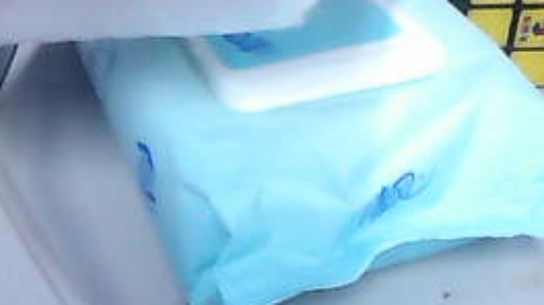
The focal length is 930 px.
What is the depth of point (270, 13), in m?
0.220
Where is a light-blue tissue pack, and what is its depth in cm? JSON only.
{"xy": [281, 205], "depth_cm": 24.4}
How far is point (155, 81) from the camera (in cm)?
27.4
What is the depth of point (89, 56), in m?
0.303
